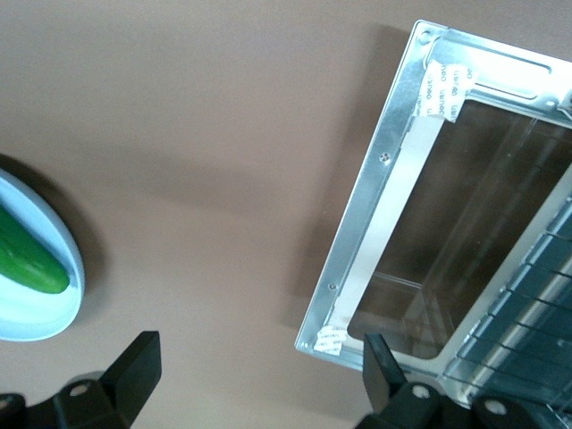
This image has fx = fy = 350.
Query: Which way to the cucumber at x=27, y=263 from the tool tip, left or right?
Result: left
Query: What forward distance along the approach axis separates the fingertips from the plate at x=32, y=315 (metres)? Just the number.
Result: 0.224
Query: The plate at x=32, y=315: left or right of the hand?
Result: left
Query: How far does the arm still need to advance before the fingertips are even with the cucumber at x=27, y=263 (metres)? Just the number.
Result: 0.170
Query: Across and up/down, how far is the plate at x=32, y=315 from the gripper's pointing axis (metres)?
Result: left by 0.286, down by 0.091
